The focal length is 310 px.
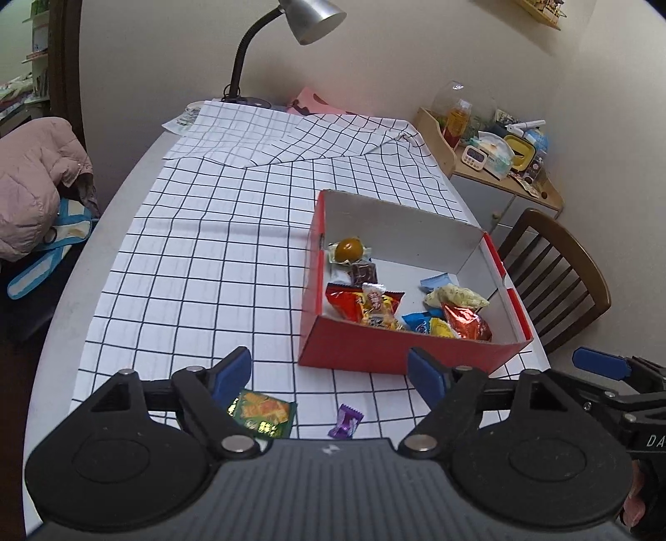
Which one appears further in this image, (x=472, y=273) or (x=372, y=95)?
(x=372, y=95)

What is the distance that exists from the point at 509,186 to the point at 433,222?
67.2 centimetres

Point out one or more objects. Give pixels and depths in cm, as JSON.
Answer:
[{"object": "green packet", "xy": [263, 413], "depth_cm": 29.4}, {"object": "red-orange packet", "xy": [464, 322], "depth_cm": 38.3}, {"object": "red box", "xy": [374, 352], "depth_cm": 32.0}, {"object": "purple candy", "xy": [346, 420], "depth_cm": 31.2}, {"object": "desk lamp", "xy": [308, 16], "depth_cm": 51.3}]

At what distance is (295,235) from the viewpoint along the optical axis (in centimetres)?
48.7

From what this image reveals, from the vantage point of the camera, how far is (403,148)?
805 millimetres

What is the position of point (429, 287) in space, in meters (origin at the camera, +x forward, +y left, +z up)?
(0.470, -0.154, -0.016)

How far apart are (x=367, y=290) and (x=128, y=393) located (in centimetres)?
31.1

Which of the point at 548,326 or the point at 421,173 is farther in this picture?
the point at 548,326

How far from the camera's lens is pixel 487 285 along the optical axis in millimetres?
437

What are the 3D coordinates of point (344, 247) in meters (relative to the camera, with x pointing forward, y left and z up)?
(0.443, -0.021, 0.043)

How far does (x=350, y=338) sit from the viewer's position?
0.298 m

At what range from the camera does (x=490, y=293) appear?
0.426 metres

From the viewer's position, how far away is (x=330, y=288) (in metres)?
0.392

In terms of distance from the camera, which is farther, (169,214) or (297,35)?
(297,35)

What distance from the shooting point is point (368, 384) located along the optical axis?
1.176ft

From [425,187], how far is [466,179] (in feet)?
0.686

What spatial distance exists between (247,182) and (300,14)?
0.425m

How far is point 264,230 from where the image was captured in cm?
47.6
